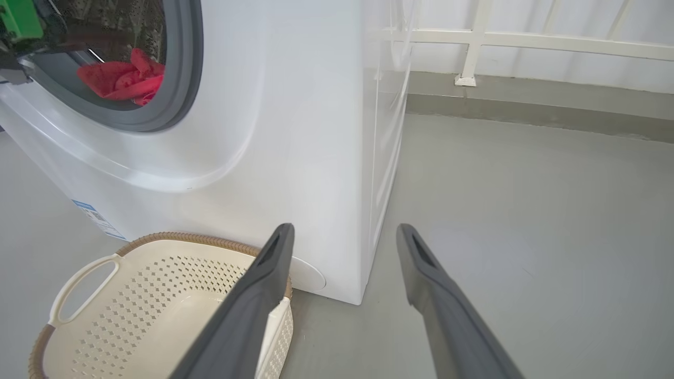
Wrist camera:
So how far away from us is the washing machine near (295, 132) in this picture? No need to be exact. Reply in plain English.
=> 22 centimetres from the camera.
What's the camera depth reading for the blue label near (86, 205)? No need to be exact. Reply in plain English.
=> Maybe 50 centimetres.
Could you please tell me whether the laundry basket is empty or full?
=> It looks empty.
how far away is the blue label near (86, 205) from the washing machine near (295, 132)
No need to be exact. Reply in plain English.
=> Estimated: 53 centimetres.
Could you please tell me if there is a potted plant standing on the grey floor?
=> No, there isn't.
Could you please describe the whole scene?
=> A white front-loading washing machine stands on a smooth grey floor, with a red cloth at its round opening and something green near the top left corner. A cream, perforated basket with a brown rim sits in front of the machine, and a white railing is in the background. Two dark gripper fingers reach into view from the bottom.
Can you tell how far point (244, 77) is from the camera? No need to be exact. Reply in plain English.
=> It's about 22 centimetres away.
